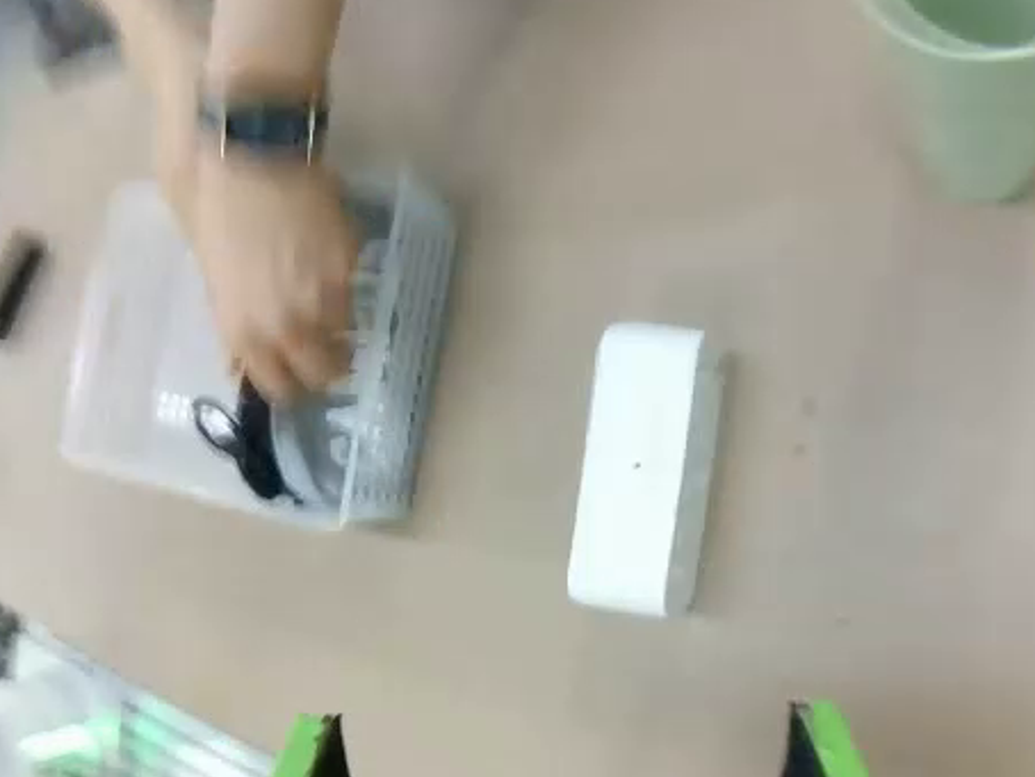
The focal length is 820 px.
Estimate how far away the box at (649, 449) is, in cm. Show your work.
Real span ≈ 13.2 cm
Edge pixels: (628, 611), (666, 324)
Span in pixels = √((666 - 628)² + (611 - 324)²) = 290 px
Depth = focal length × real span / span in pixels = 820 × 13.2 / 290 = 37.3 cm
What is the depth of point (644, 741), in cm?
42.7
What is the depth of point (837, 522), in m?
0.391
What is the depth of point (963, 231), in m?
0.367
